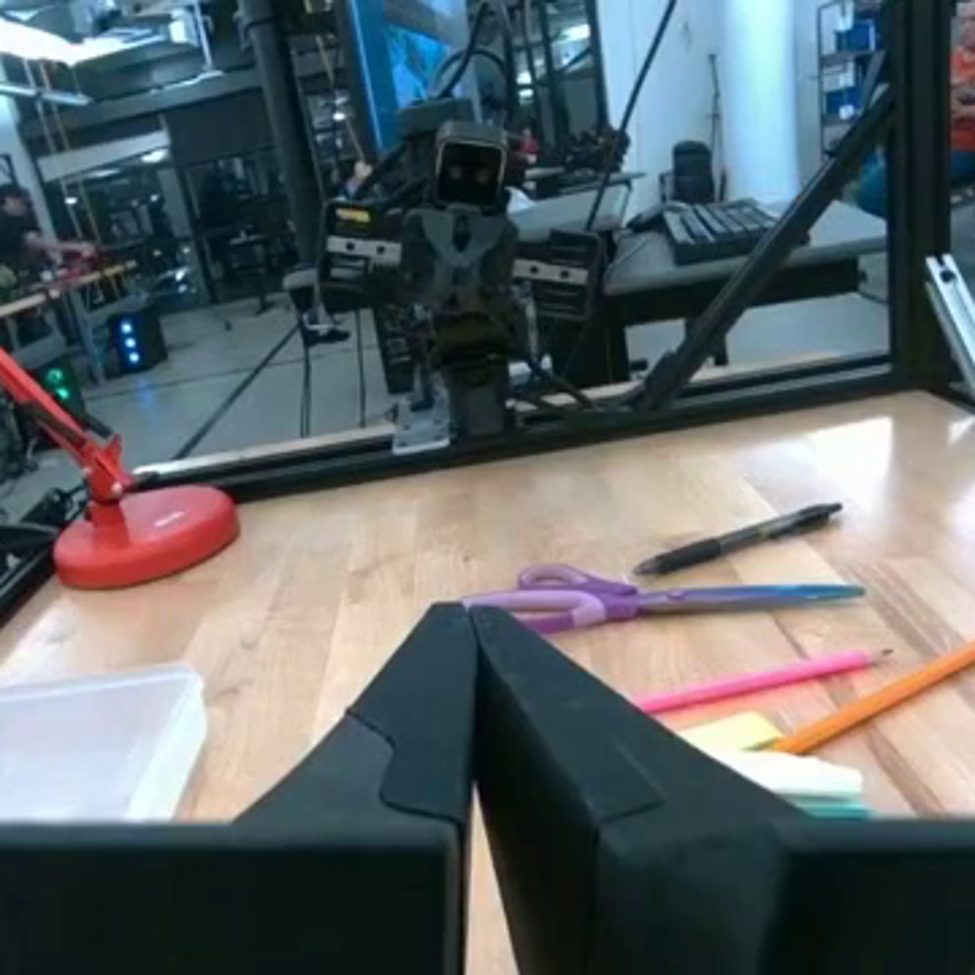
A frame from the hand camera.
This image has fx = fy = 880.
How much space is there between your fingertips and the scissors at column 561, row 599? approximately 38.9 centimetres
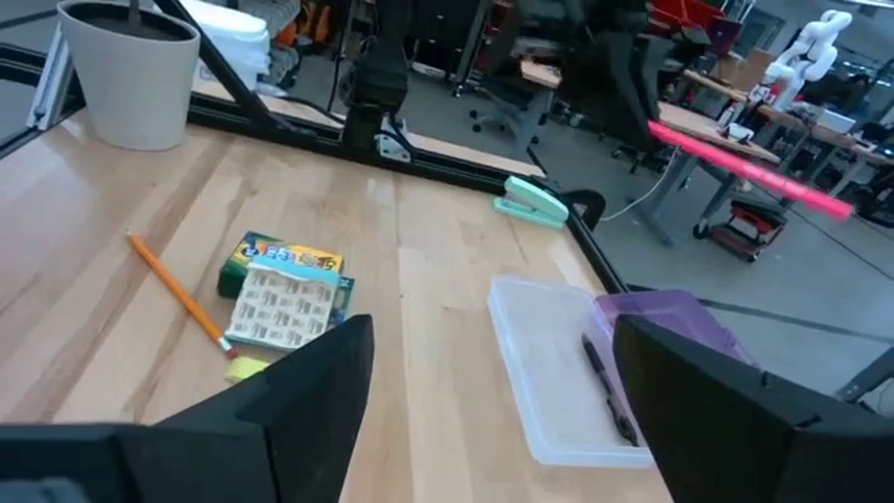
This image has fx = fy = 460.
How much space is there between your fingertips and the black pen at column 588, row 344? approximately 42.8 centimetres
